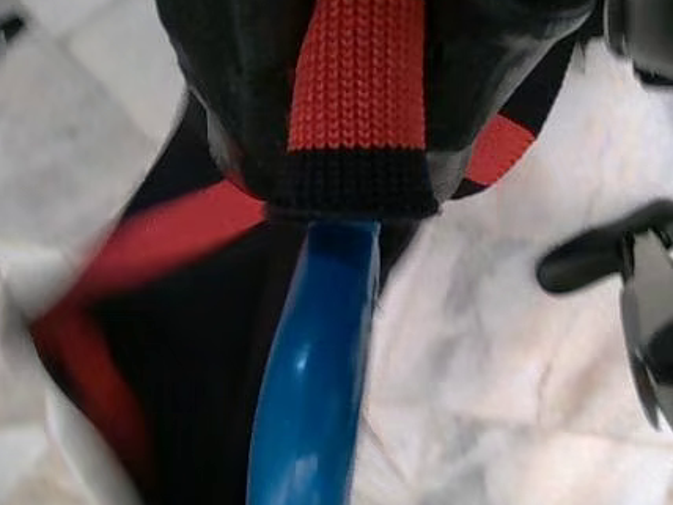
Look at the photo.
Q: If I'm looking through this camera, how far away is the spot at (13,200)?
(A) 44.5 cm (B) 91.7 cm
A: B
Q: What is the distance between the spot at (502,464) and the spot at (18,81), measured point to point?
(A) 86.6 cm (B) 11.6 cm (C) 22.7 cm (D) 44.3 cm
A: A
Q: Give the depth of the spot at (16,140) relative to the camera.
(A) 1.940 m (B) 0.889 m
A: B
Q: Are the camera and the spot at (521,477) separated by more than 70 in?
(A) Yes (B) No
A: B
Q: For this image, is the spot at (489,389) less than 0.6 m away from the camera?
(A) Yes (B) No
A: B
